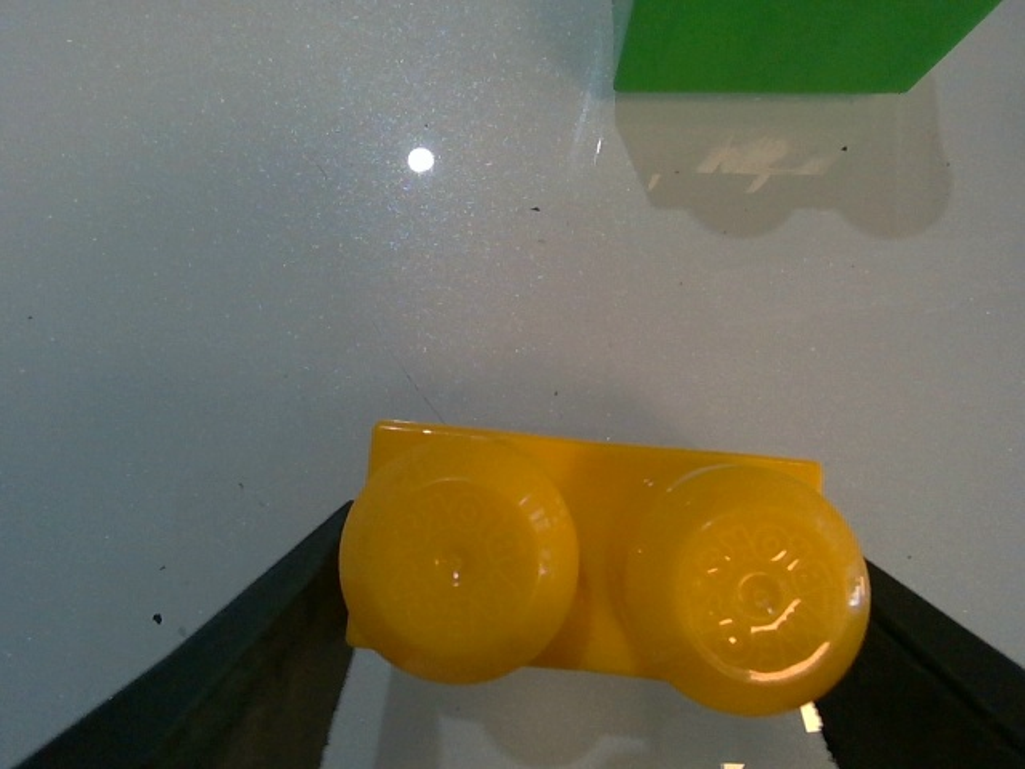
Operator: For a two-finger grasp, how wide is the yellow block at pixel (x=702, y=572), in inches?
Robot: Approximately 1.1 inches
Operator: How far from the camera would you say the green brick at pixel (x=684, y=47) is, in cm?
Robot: Approximately 12.0 centimetres
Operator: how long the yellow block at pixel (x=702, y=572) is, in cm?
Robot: Approximately 5.6 centimetres
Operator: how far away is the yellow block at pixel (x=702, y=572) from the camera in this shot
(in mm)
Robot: Approximately 65 millimetres
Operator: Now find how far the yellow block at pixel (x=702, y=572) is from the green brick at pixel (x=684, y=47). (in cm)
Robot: Approximately 10.1 centimetres
